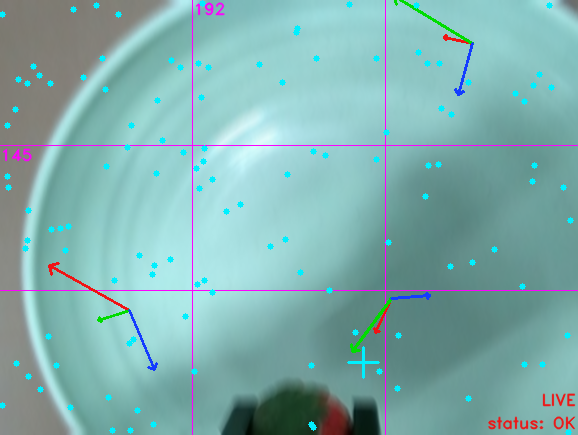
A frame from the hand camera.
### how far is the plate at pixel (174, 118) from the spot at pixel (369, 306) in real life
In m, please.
approximately 0.084m

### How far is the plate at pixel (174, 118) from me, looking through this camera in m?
approximately 0.151m

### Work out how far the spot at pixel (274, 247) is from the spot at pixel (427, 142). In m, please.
approximately 0.058m

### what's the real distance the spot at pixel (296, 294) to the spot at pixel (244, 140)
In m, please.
approximately 0.052m

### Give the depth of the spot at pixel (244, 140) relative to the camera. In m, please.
approximately 0.156m

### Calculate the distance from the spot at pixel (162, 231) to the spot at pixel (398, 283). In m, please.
approximately 0.078m

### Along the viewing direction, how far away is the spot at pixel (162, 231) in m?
approximately 0.166m

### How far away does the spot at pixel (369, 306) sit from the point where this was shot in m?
approximately 0.166m

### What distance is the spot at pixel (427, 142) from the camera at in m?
approximately 0.150m

